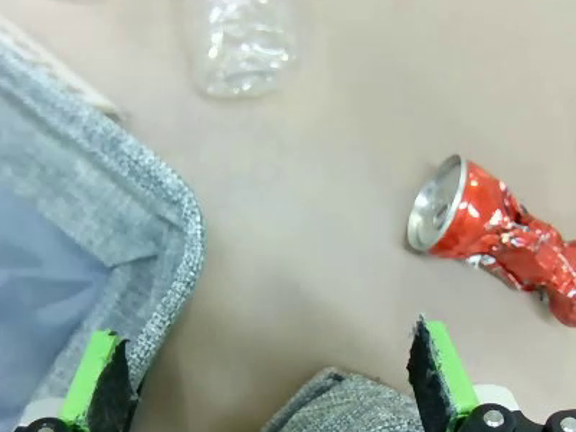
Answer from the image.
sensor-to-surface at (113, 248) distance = 23.9 centimetres
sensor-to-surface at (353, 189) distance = 27.9 centimetres
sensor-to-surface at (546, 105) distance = 31.3 centimetres
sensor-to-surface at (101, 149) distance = 17.7 centimetres
